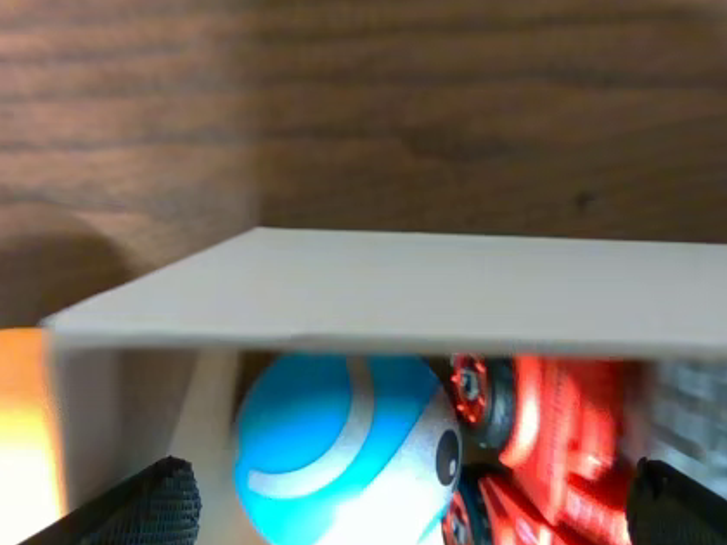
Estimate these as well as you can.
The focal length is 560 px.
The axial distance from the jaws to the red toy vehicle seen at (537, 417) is 0.036 m.
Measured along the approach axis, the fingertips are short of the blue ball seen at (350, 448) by 0.019 m.
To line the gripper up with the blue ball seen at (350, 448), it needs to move 0.010 m to the left.
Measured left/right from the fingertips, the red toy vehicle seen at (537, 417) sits 0.032 m to the right.
